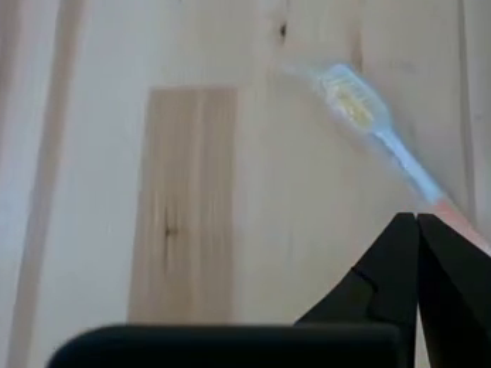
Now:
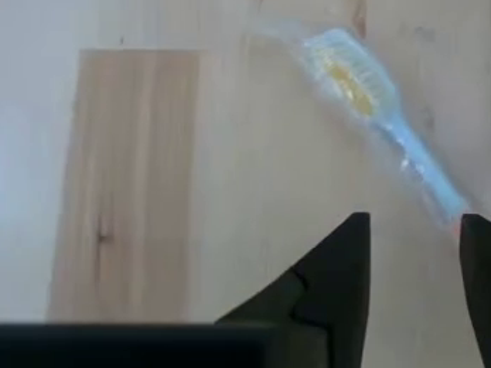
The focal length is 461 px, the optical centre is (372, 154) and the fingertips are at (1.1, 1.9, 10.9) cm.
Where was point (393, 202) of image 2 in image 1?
[388, 194]
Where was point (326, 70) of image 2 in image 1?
[334, 96]
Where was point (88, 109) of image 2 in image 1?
[155, 133]
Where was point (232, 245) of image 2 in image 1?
[268, 234]
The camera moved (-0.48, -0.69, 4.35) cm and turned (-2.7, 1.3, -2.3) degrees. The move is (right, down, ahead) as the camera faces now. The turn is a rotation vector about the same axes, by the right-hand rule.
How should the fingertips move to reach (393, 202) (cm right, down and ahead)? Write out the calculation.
Same point in image 1: (388, 194)
Lens distortion: small
Corrected for the turn = (388, 194) rotated by (2.7, -1.3, 2.3) degrees = (376, 173)
Disparity in y = 173 - 202 = -29 px
Pixels from centre = 173 - 154 = 19 px
Depth = (focal length × move down - pixels from centre × move ahead) / disparity = (461 × (-0.69) - 19 × 4.35) / (-29) = (-318.09 - 82.65) / (-29) = -400.74 / (-29) = 13.8 cm
Right of the camera = (x - centre x) × depth / focal length = (393 - 372) × 13.8 / 461 = 0.6 cm
Down from the camera = (y - centre y) × depth / focal length = (202 - 154) × 13.8 / 461 = 1.4 cm
From the fingertips = (right, down, depth) - fingertips = (0.6, 1.4, 13.8) - (1.1, 1.9, 10.9) = (-0.5, -0.5, 2.9) cm
Between the fingers? no
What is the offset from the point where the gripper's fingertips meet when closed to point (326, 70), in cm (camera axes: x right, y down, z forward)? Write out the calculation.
Same point in image 1: (334, 96)
Lens distortion: small
Corrected for the turn = (334, 96) rotated by (2.7, -1.3, 2.3) degrees = (326, 72)
Disparity in y = 72 - 70 = 2 px, too small to triangulate
Depth by eye ≈ 14.5 cm
Right of the camera = (x - centre x) × depth / focal length = (326 - 372) × 14.5 / 461 = -1.4 cm
Down from the camera = (y - centre y) × depth / focal length = (70 - 154) × 14.5 / 461 = -2.6 cm
From the fingertips = (right, down, depth) - fingertips = (-1.4, -2.6, 14.5) - (1.1, 1.9, 10.9) = (-2.5, -4.5, 3.6) cm
Between the fingers? no
